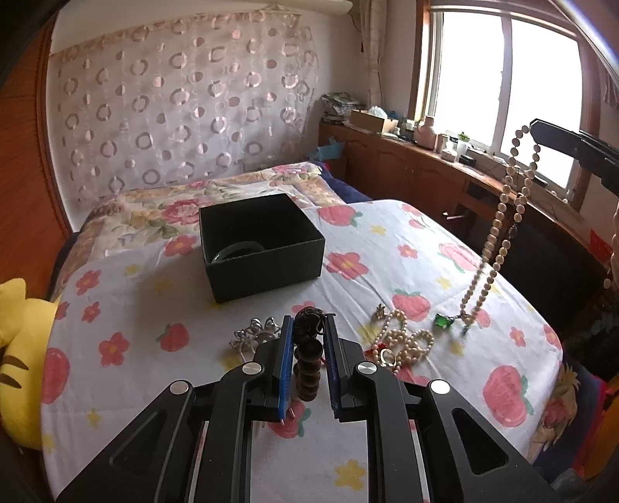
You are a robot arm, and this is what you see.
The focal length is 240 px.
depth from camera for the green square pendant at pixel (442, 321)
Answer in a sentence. It's roughly 23.9 cm from the lens.
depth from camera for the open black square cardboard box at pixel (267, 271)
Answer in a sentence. It's roughly 24.4 cm from the lens.
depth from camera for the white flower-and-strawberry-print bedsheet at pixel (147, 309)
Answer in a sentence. It's roughly 22.6 cm from the lens.
